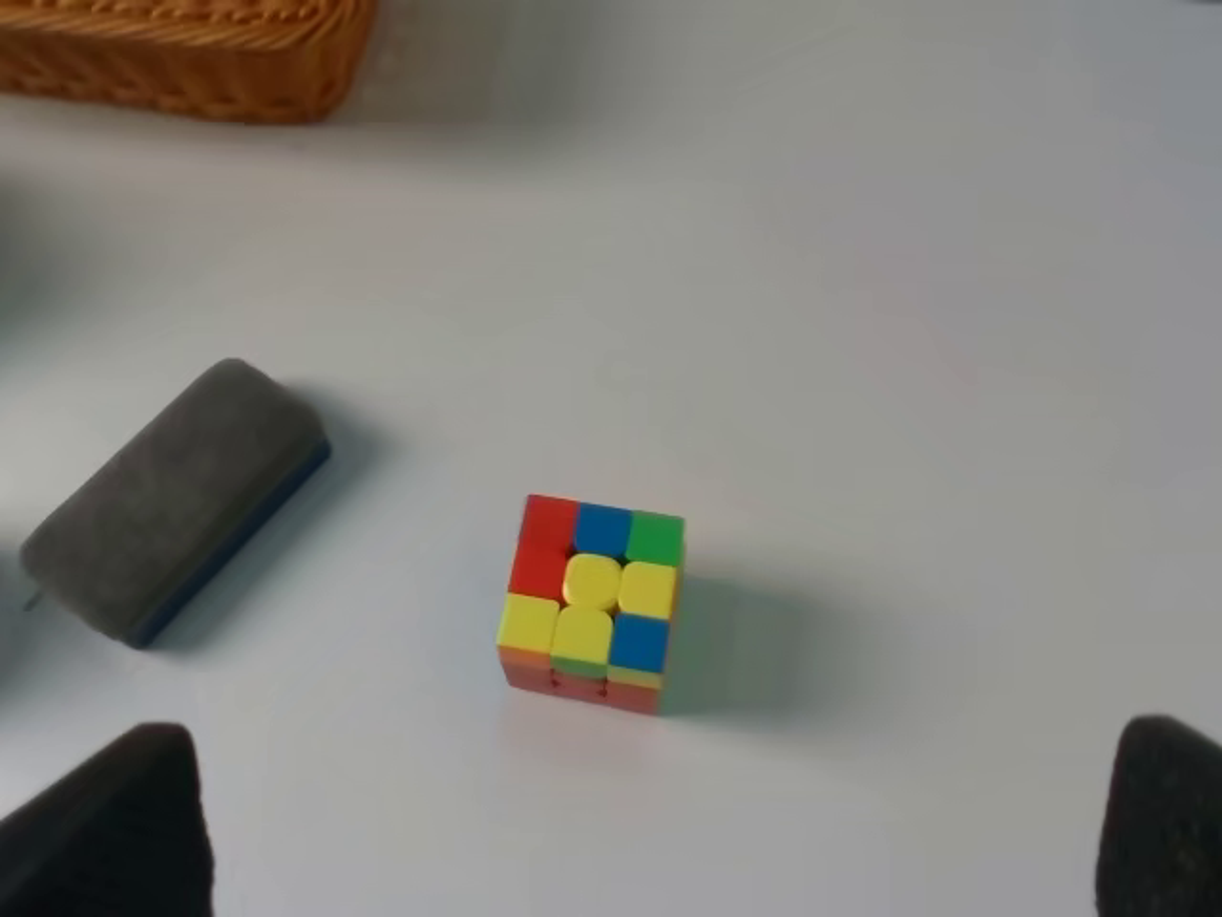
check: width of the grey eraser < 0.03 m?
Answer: no
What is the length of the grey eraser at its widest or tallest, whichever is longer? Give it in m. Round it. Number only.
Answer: 0.11
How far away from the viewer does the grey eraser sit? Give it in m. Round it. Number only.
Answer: 0.43
